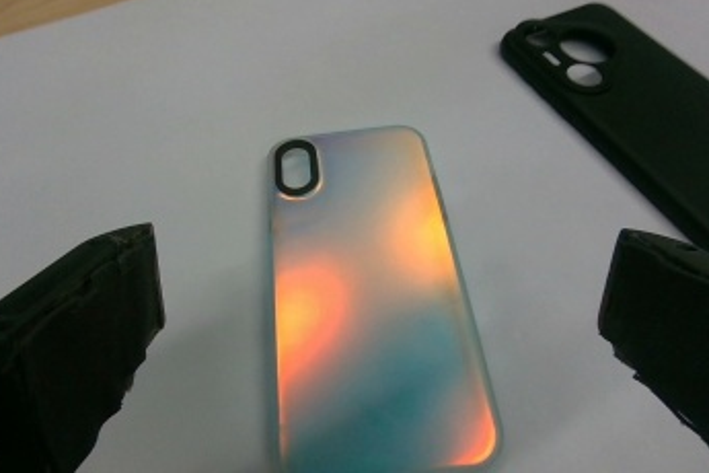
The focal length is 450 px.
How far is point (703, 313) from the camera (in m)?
0.07
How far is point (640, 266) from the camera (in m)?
0.08
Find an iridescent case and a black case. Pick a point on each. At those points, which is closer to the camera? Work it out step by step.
Iridescent case: at (385, 410), depth ~ 15.4 cm
Black case: at (677, 134), depth ~ 20.8 cm
Comparison: 15.4 < 20.8
Closer to the camera: iridescent case
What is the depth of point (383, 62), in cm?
25.1
